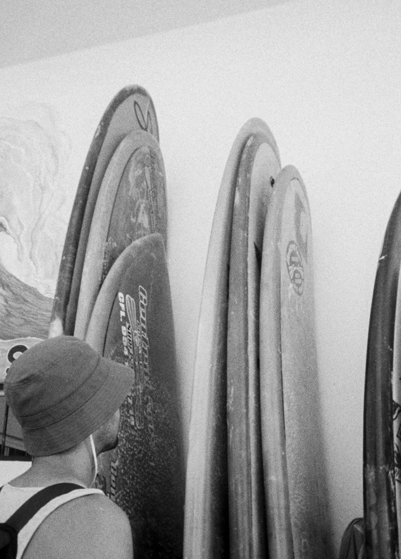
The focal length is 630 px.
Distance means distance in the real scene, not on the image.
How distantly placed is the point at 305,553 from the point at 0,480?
891 mm

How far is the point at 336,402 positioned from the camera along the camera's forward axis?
60.3 inches

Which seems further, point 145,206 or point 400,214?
point 145,206

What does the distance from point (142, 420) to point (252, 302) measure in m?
0.45

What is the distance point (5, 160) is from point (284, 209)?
1169 mm

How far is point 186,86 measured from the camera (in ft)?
6.67

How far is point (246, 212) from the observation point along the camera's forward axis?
4.05 feet

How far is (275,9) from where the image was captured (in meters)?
1.99

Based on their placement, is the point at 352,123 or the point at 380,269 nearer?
the point at 380,269

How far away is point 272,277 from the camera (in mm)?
1164

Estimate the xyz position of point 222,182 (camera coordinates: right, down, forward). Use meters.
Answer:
(0.05, -0.20, 1.28)

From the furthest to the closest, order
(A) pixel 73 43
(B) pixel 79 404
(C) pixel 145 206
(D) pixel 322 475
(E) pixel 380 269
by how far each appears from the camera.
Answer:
(A) pixel 73 43, (C) pixel 145 206, (D) pixel 322 475, (E) pixel 380 269, (B) pixel 79 404

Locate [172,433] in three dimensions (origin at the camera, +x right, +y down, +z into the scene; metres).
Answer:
(-0.07, 0.38, 1.54)

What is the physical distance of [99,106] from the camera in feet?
6.98

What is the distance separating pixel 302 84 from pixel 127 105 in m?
0.60

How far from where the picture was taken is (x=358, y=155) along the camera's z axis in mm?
1747

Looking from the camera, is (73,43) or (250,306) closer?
(250,306)

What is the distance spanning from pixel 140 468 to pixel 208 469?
341 millimetres

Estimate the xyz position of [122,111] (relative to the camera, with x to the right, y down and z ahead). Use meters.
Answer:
(-0.19, -0.41, 1.55)

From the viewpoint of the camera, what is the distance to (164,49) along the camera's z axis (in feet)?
6.92

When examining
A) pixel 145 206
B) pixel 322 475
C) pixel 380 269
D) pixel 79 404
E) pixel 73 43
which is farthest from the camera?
pixel 73 43

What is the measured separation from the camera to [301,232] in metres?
1.48

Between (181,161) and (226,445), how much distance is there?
1071mm
